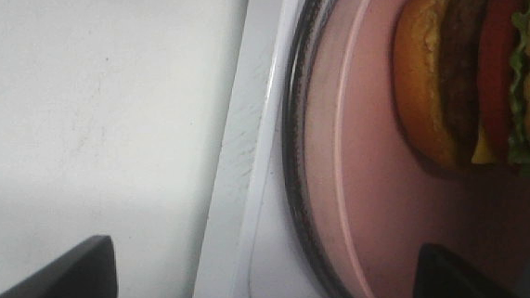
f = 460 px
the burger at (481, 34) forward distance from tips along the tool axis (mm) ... 86
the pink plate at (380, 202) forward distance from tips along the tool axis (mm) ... 96
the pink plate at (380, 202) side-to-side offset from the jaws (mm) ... right 54
